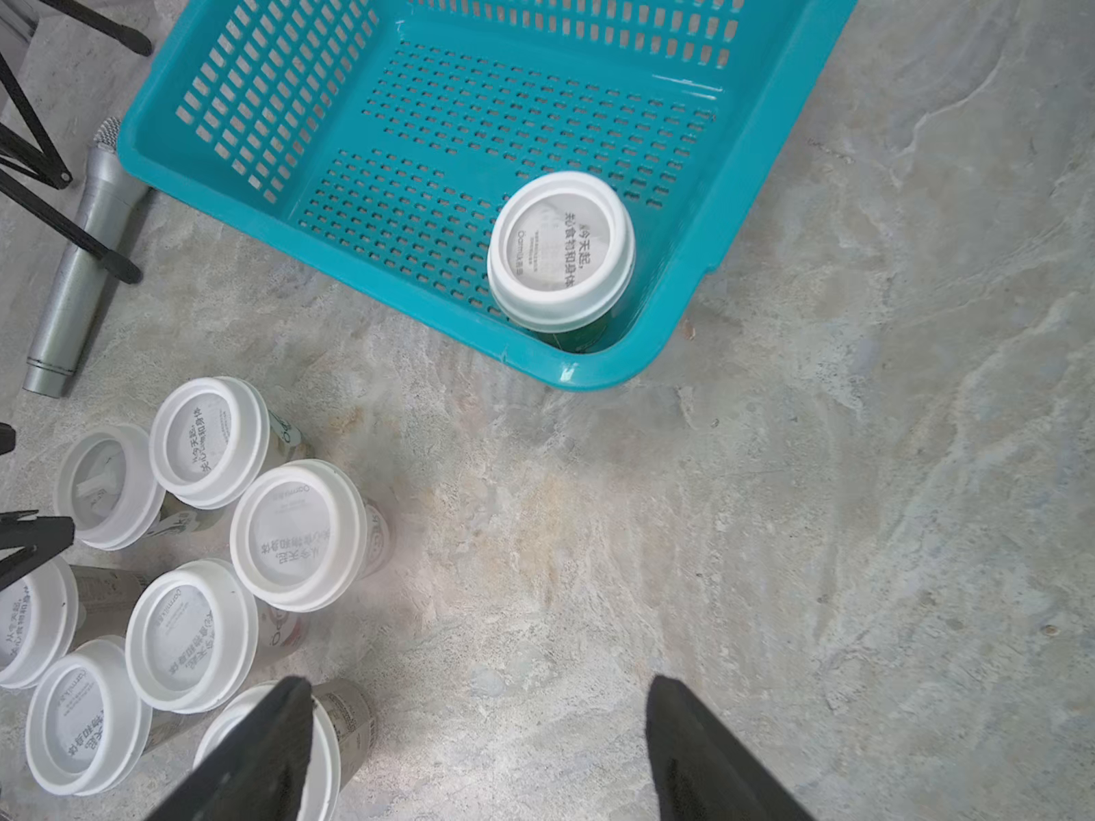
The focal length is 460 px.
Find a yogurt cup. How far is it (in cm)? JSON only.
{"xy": [308, 534], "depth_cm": 23.6}
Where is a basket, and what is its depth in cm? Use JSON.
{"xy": [350, 126], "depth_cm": 38.3}
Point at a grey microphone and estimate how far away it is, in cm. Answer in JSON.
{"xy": [112, 192], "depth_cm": 41.3}
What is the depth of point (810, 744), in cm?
21.9
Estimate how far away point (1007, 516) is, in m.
0.215
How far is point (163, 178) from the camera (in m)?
0.274
